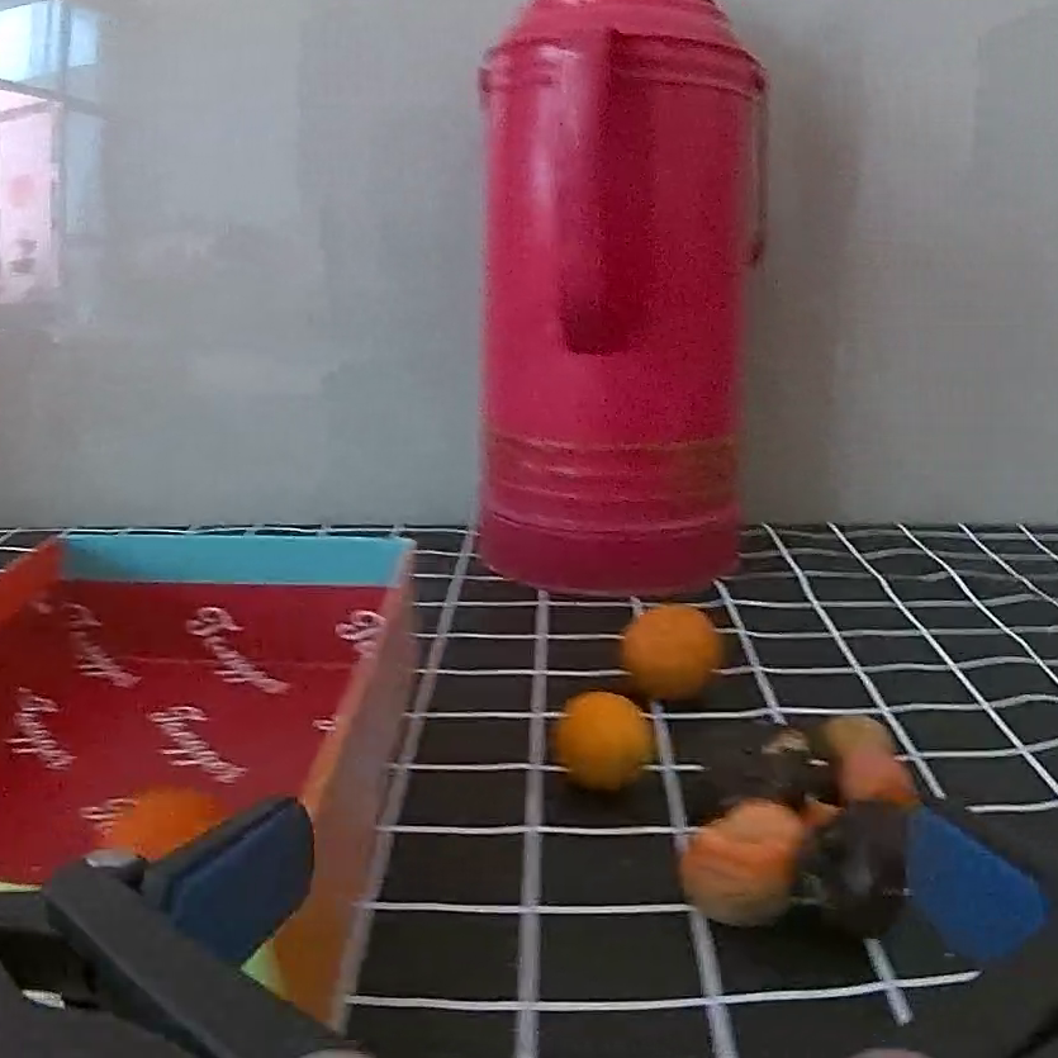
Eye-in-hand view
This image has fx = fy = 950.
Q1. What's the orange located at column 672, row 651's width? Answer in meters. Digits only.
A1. 0.039

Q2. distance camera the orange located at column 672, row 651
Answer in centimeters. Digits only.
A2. 36.3

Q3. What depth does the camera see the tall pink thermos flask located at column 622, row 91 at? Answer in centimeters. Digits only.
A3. 39.7

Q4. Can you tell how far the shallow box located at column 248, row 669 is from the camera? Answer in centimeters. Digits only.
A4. 37.7

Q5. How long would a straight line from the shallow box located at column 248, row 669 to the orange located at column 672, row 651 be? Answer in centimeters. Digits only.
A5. 17.7

